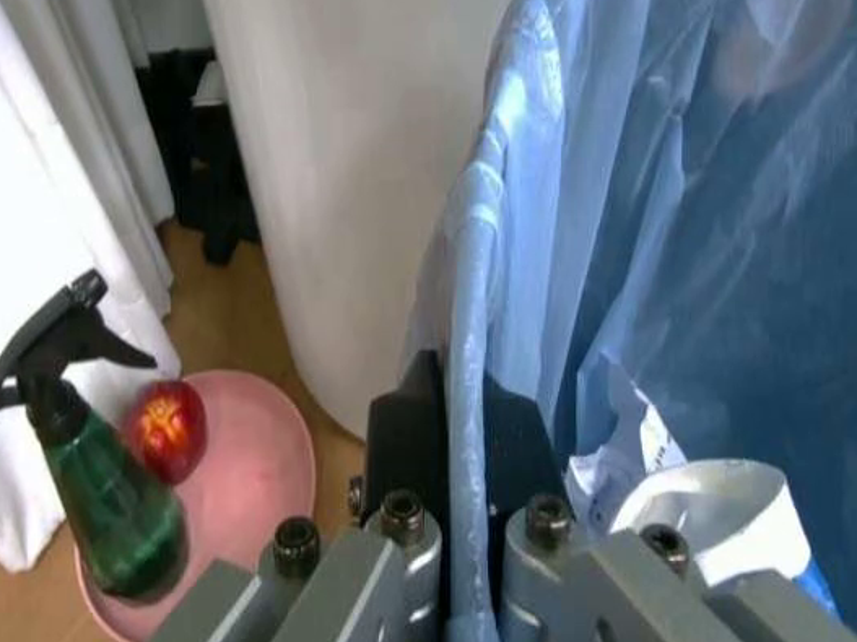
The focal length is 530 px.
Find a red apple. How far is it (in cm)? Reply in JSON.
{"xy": [165, 431], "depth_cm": 43.7}
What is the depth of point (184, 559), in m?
0.447
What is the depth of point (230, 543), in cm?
46.1
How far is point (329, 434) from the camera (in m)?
0.519
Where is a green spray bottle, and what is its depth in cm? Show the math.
Pixel: (124, 516)
Opposite edges: (20, 330), (186, 542)
Span in the image = √((186 − 20)² + (542 − 330)²) = 269 px
True span ≈ 19.7 cm
Distance = focal length × true span / span in the image = 530 × 19.7 / 269 = 38.8 cm
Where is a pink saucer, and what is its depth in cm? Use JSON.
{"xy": [251, 483], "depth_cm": 48.7}
